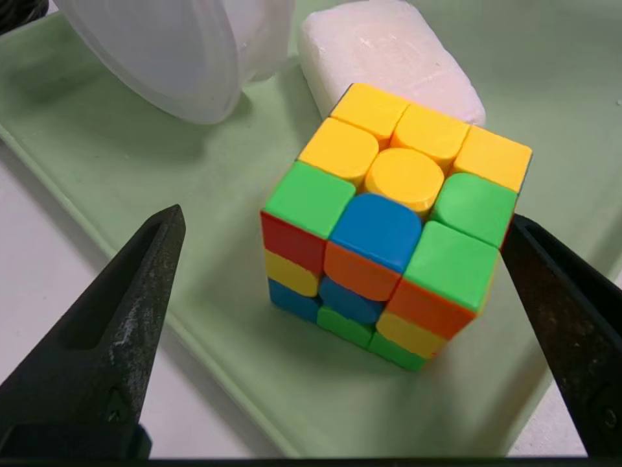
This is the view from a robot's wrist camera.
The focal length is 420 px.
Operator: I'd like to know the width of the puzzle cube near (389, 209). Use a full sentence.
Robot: For the puzzle cube near (389, 209), the width is 5.4 cm.
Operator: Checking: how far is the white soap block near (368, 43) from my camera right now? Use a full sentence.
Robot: Along the camera's viewing axis, the white soap block near (368, 43) is 18.1 cm out.
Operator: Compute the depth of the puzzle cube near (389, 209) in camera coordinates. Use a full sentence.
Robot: From the lens, the puzzle cube near (389, 209) is about 10.0 cm away.
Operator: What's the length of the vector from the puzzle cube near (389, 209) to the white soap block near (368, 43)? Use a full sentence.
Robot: The white soap block near (368, 43) lies at a distance from the puzzle cube near (389, 209) of about 11.2 cm.
